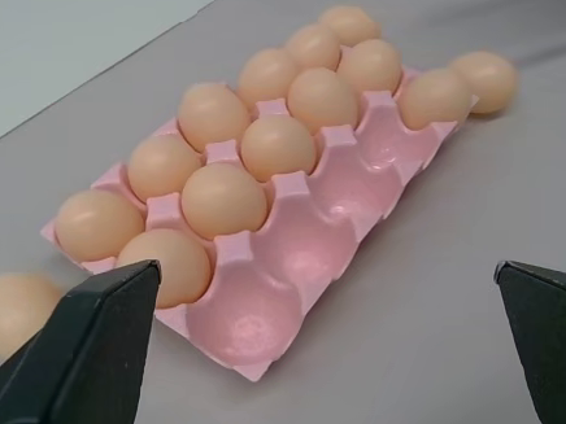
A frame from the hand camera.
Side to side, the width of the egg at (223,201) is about 1.6 inches.
